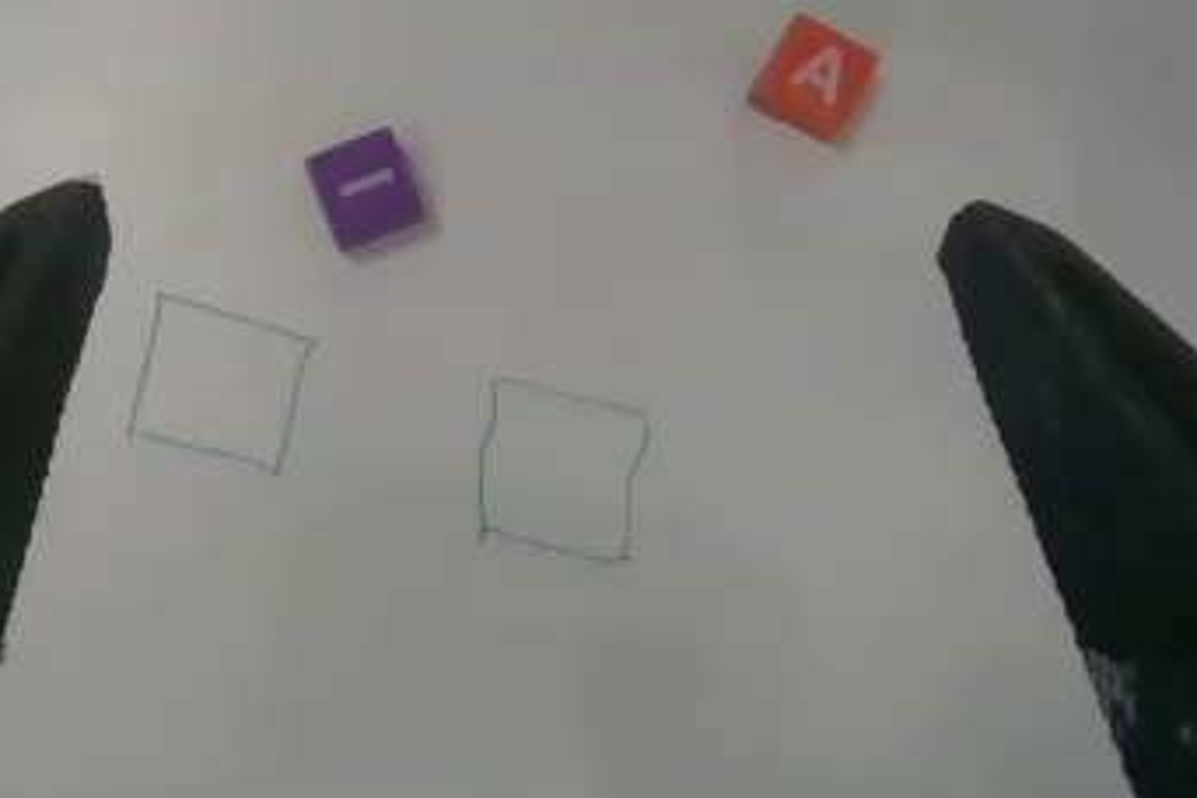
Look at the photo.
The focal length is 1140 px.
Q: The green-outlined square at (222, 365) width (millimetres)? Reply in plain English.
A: About 51 millimeters, judging by the image.
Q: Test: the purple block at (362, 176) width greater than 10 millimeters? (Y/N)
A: Y
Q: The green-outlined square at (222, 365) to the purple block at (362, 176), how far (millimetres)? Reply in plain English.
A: 75 millimeters or so.
